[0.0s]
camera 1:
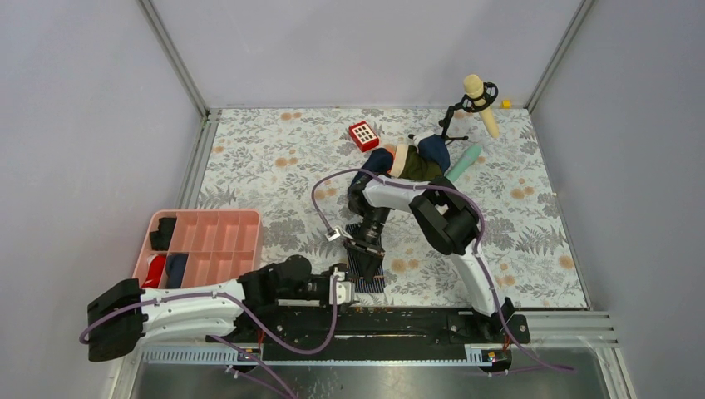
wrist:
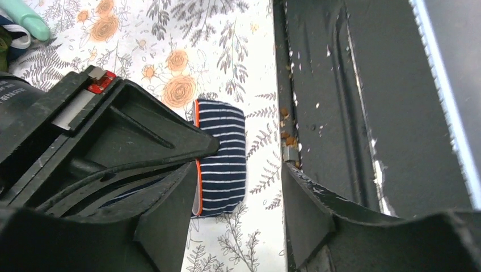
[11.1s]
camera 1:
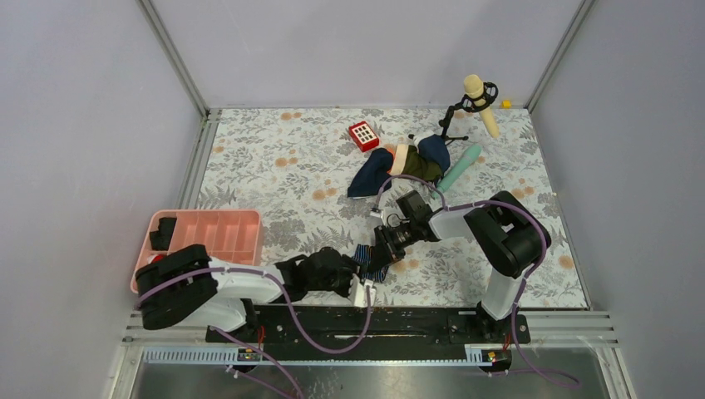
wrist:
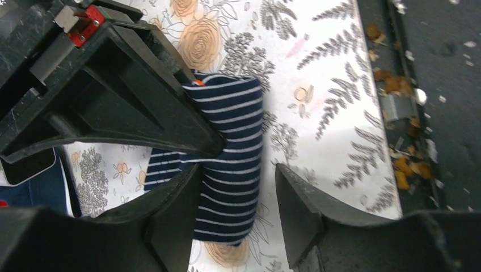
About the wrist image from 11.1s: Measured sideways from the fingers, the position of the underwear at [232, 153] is 0.3 cm to the left.
